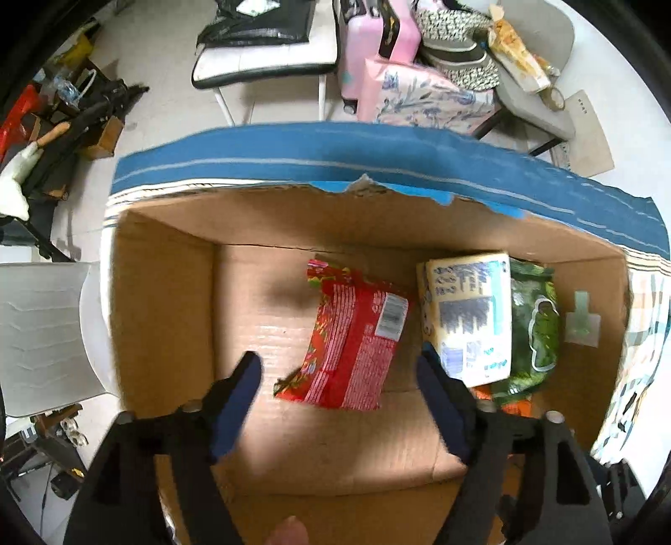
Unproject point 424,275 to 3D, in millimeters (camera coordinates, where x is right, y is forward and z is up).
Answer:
(58, 167, 7)

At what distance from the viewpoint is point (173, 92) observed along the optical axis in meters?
0.854

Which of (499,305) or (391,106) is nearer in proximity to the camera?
(499,305)

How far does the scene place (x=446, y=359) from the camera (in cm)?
15.4

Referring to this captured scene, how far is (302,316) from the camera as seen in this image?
18.6 centimetres

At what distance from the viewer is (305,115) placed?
0.893 metres

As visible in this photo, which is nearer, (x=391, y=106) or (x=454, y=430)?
(x=454, y=430)

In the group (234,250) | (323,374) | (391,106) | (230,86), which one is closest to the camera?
(323,374)

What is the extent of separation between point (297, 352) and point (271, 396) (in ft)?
0.143

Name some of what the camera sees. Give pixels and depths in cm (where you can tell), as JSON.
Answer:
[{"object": "pink suitcase", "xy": [378, 46]}, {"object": "open cardboard box", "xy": [164, 294], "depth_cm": 11.7}, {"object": "pale yellow tissue pack", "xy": [470, 319], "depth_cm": 15.1}, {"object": "red packet", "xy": [357, 331], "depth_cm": 15.9}, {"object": "green packet", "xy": [539, 327], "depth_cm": 15.4}, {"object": "white chair", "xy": [42, 331]}]

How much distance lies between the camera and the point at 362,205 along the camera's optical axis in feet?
0.311

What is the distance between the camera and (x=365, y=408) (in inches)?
6.58

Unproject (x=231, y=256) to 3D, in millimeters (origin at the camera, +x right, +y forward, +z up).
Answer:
(-79, 180, 22)

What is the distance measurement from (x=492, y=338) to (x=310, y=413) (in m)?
0.149

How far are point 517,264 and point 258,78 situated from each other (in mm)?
748

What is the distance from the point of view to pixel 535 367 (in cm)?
14.8

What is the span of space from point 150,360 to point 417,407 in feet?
0.658

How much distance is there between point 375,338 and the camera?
0.164 metres
